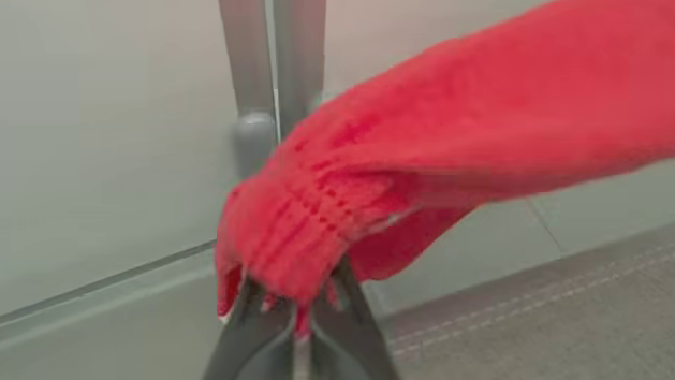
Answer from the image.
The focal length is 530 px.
Input: What's the camera depth reading for the spot at (665,271)? In millimetres, please. Leave out the unit.
Output: 236
Input: What's the distance to the spot at (273,130) from the camera position? In millimetres, please. Leave out the unit.
Output: 447
Input: What is the Euclidean distance between the spot at (267,129) and the spot at (177,69)? In millimetres, please. Leave out the unit.
Output: 98
Input: distance camera the spot at (457,378)
In millimetres, please. Leave out the unit.
Output: 192
Input: what is the distance from camera to the spot at (119,259) minus the distance to the spot at (177,69)
In millimetres, please. Leave out the unit.
Output: 126
Input: What depth does the camera see the spot at (266,129) at? In millimetres, please. Leave out the unit.
Output: 441
Input: depth from camera for the spot at (267,129)
In millimetres, please. Leave out the unit.
Output: 441
